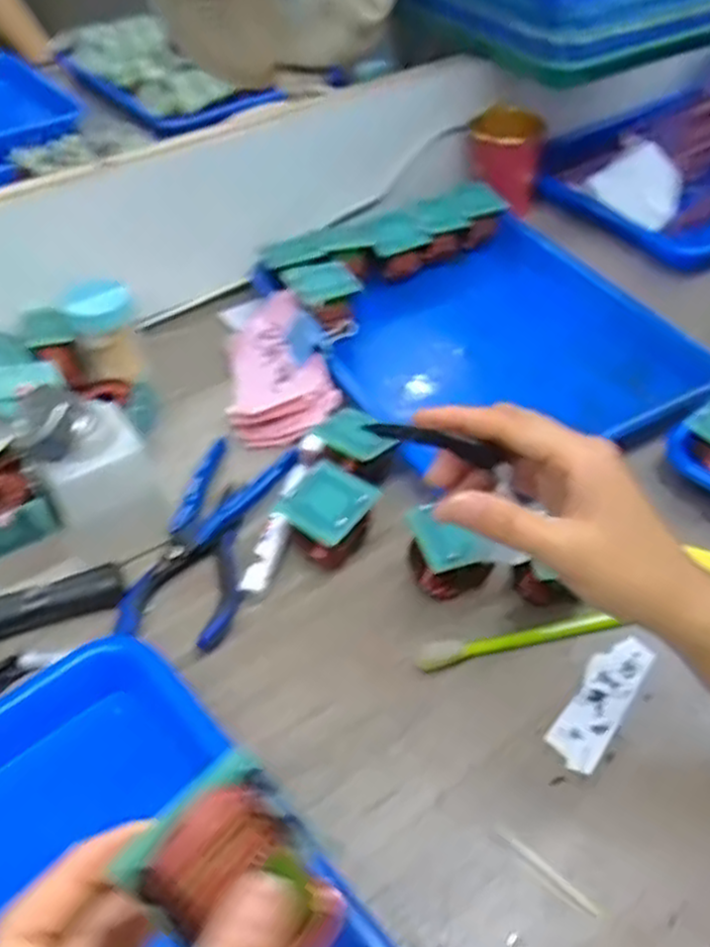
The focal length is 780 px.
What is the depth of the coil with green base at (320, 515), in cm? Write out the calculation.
Edge pixels: (306, 556), (376, 486)
Actual size parallel to the image plane: about 5.9 cm
Size in pixels = sqrt((376 - 306)^2 + (556 - 486)^2) = 99 px
Depth = focal length * actual size / size in pixels = 780 * 5.9 / 99 = 46.5 cm
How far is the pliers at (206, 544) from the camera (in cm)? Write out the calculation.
Edge pixels: (294, 449), (204, 653)
Actual size parallel to the image plane: about 13.6 cm
Size in pixels = sqrt((294 - 204)^2 + (653 - 449)^2) = 223 px
Depth = focal length * actual size / size in pixels = 780 * 13.6 / 223 = 47.6 cm
